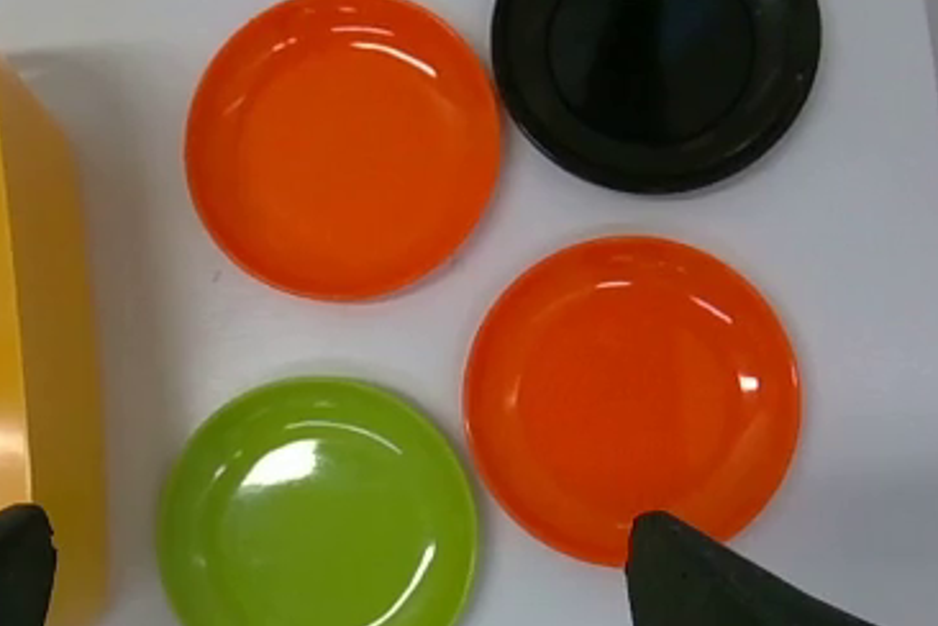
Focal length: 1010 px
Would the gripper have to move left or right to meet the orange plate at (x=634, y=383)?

right

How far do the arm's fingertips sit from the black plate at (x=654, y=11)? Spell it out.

sixteen inches

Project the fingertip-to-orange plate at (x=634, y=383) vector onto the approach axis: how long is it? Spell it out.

nine inches

